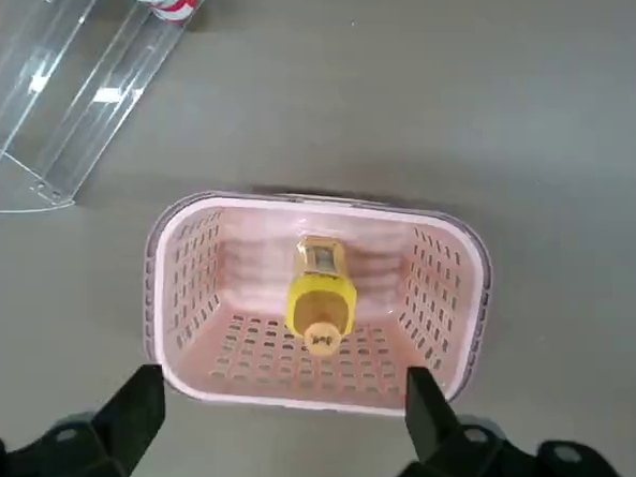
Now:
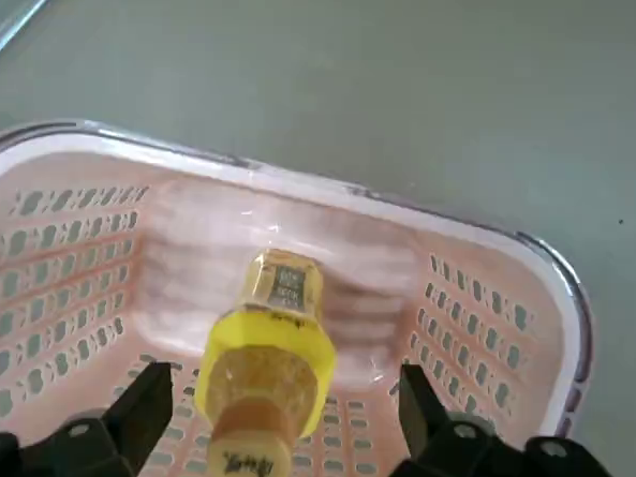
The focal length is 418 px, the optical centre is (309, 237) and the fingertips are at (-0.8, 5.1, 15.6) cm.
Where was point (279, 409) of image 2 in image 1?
[331, 316]
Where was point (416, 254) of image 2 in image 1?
[404, 228]
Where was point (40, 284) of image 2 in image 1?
[185, 276]
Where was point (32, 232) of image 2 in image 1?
[181, 247]
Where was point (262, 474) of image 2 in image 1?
[328, 342]
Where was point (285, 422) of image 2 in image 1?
[335, 320]
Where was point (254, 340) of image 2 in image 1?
[313, 288]
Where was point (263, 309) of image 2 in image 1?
[314, 273]
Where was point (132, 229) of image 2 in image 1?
[217, 236]
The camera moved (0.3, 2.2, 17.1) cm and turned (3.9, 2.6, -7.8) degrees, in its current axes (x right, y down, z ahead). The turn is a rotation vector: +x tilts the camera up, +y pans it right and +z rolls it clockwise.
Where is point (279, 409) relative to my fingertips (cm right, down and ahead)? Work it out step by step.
Same point in image 1: (331, 316)
Lens distortion: small
Without the rotation = (331, 316) rotated by (-3.9, -2.6, 7.8) degrees = (299, 347)
Disparity in y = 347 - 409 = -62 px
Pixels from centre = 347 - 237 = 110 px
Depth = (focal length * move down - pixels from centre * move ahead) / disparity = (418 * 2.2 - 110 * 17.1) / (-62) = (919.6 - 1881) / (-62) = -961.4 / (-62) = 15.5 cm
Right of the camera = (x - centre x) * depth / focal length = (279 - 309) * 15.5 / 418 = -1.1 cm
Down from the camera = (y - centre y) * depth / focal length = (409 - 237) * 15.5 / 418 = 6.4 cm
From the fingertips = (right, down, depth) - fingertips = (-1.1, 6.4, 15.5) - (-0.8, 5.1, 15.6) = (-0.3, 1.3, -0.1) cm
Would closing now pinch that exact spot? maybe
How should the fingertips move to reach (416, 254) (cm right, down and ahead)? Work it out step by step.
Same point in image 1: (404, 228)
Lens distortion: small
Without the rotation = (404, 228) rotated by (-3.9, -2.6, 7.8) degrees = (383, 268)
Disparity in x = 383 - 416 = -33 px
Pixels from centre = 383 - 309 = 74 px
Depth = (focal length * move right - pixels from centre * move ahead) / disparity = (418 * 0.3 - 74 * 17.1) / (-33) = (125.4 - 1265.4) / (-33) = -1140 / (-33) = 34.5 cm
Right of the camera = (x - centre x) * depth / focal length = (416 - 309) * 34.5 / 418 = 8.8 cm
Down from the camera = (y - centre y) * depth / focal length = (254 - 237) * 34.5 / 418 = 1.4 cm
From the fingertips = (right, down, depth) - fingertips = (8.8, 1.4, 34.5) - (-0.8, 5.1, 15.6) = (9.6, -3.7, 18.9) cm
Would closing now pinch that exact spot? no
